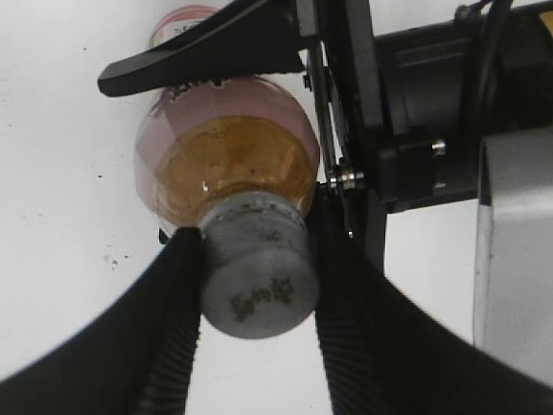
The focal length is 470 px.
Operator: In gripper-forward terms, how far away is the bottle @ (228, 147) from the tips?
Robot: 2.2cm.
Operator: In the end effector frame, what up/down move lines me up with the bottle @ (228, 147)?
Robot: Up 2.4cm.
Operator: distance camera the white-grey cap @ (260, 290)
Robot: 10.4cm.
